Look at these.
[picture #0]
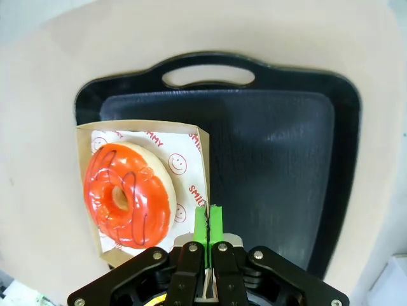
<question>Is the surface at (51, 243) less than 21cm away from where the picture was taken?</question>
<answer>Nope.</answer>
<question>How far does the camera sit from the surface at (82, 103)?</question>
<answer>21.7cm.</answer>
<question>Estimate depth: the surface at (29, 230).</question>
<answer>34.4cm.</answer>
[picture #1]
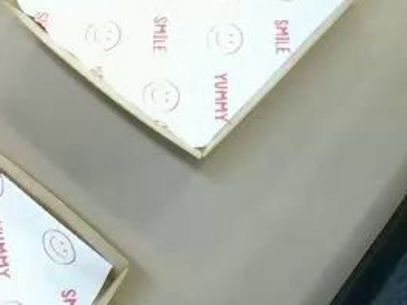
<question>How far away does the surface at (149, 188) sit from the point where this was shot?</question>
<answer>26.1cm.</answer>
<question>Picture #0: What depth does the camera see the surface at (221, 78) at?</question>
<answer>20.5cm.</answer>
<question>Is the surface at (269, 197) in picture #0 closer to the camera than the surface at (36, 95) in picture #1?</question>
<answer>Yep.</answer>
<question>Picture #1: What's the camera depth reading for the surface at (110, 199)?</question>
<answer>26.0cm.</answer>
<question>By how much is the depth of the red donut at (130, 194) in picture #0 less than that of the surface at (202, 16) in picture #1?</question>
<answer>12.6cm.</answer>
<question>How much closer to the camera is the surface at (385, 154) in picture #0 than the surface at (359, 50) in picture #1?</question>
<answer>7.7cm.</answer>
